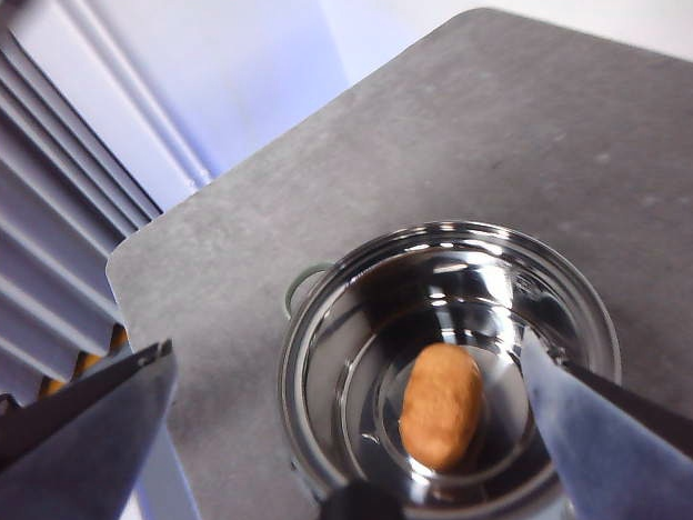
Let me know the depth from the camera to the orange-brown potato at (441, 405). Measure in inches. Roughly 14.1 inches
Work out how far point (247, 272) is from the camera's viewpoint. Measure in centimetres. Roughly 64.2 centimetres
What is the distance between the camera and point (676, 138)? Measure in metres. Roughly 0.560 metres
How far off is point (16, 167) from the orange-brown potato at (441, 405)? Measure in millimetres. Roughly 1237 millimetres
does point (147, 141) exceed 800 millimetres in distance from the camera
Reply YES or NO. YES
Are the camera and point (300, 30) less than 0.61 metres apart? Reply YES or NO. NO
